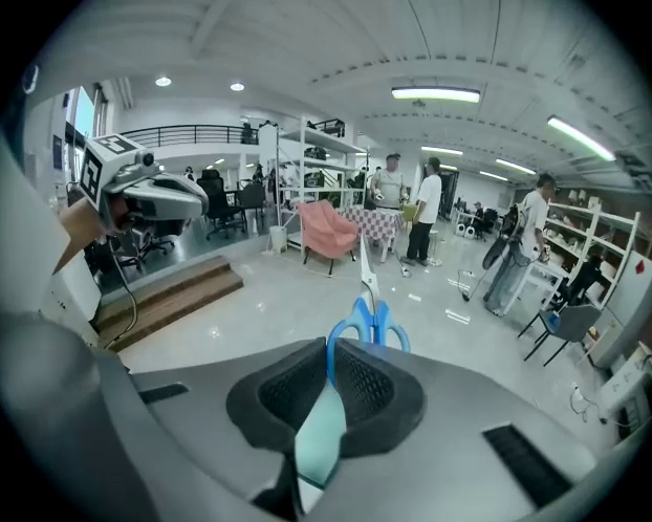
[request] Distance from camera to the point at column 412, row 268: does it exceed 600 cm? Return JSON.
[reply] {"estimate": false}
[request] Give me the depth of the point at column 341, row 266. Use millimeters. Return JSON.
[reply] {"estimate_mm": 2484}
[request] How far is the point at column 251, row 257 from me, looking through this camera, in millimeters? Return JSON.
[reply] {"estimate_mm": 2614}
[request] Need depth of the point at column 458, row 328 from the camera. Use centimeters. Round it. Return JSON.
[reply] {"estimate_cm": 136}
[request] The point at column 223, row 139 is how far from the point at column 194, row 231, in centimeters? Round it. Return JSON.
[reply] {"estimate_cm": 632}
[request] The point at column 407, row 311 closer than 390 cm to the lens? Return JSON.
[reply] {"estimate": true}
